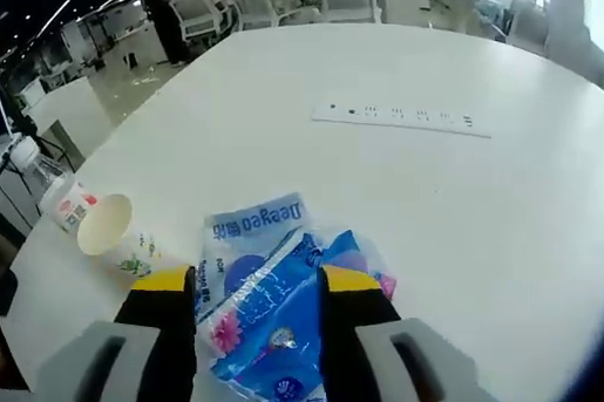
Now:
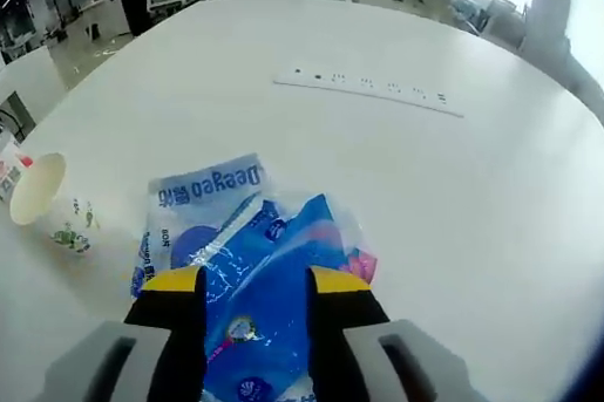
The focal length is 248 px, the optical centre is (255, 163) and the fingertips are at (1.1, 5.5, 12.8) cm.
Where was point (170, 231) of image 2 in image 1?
[224, 259]
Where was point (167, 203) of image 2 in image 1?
[220, 236]
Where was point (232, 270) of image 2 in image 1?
[277, 291]
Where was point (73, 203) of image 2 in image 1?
[139, 237]
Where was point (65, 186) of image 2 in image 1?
[133, 226]
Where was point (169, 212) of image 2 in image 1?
[223, 244]
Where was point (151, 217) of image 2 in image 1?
[207, 248]
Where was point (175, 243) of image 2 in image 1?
[228, 269]
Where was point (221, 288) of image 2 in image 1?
[266, 306]
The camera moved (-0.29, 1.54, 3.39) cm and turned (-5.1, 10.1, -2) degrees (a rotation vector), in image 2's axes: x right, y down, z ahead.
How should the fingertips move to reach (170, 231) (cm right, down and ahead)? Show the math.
Same point in image 1: (224, 259)
Lens distortion: small
Corrected for the turn = (224, 259) rotated by (5.1, -10.1, 2) degrees = (177, 236)
Disparity in x = 177 − 170 = 7 px, too small to triangulate
Estimated depth ≈ 18.4 cm
Right of the camera ≈ -6.7 cm
Down from the camera ≈ 5.4 cm
Offset = (right, down, depth) − fingertips = (-6.7, 5.4, 18.4) − (1.1, 5.5, 12.8) = (-7.8, -0.1, 5.6) cm
Between the fingers? no
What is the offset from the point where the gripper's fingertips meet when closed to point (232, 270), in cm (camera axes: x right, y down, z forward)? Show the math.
Same point in image 1: (277, 291)
Lens distortion: too large to triangulate
Estimated depth ≈ 14.6 cm
Right of the camera ≈ -1.4 cm
Down from the camera ≈ 6.8 cm
Offset = (right, down, depth) − fingertips = (-1.4, 6.8, 14.6) − (1.1, 5.5, 12.8) = (-2.5, 1.3, 1.8) cm
Between the fingers? no
